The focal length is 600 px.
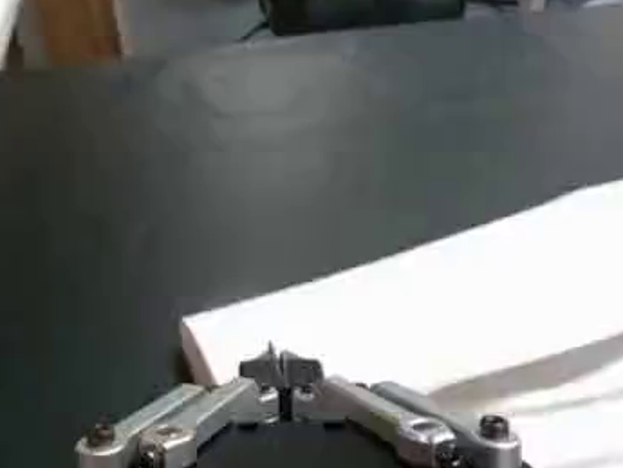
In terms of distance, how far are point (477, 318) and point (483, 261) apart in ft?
0.142

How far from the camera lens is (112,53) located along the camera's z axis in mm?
1037

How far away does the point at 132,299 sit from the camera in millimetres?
330

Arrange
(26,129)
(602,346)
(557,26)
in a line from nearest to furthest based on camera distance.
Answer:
1. (602,346)
2. (26,129)
3. (557,26)

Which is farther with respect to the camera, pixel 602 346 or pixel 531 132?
pixel 531 132

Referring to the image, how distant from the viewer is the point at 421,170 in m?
0.426

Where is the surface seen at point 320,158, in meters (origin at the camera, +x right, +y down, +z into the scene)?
(0.005, -0.055, 0.437)

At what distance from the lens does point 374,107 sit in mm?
494

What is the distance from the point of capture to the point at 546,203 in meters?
0.399

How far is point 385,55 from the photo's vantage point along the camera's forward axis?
56.7 centimetres

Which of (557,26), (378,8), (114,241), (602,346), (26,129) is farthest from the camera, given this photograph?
(378,8)

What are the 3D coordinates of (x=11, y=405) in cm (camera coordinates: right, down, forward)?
(-14.5, 8.3, 27.5)

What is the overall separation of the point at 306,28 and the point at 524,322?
154.2 centimetres

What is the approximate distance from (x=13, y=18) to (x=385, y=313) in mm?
708

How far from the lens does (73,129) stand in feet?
1.525

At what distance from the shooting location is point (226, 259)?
355 millimetres

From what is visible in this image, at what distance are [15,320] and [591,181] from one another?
0.373 meters

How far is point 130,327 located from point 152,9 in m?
2.974

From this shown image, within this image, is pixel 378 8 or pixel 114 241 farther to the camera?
pixel 378 8

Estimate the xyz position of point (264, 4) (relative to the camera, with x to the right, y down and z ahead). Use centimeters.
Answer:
(-15.0, -71.9, 185.0)

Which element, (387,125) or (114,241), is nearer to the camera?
(114,241)

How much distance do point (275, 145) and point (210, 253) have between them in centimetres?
12.4

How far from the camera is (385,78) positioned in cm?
52.9
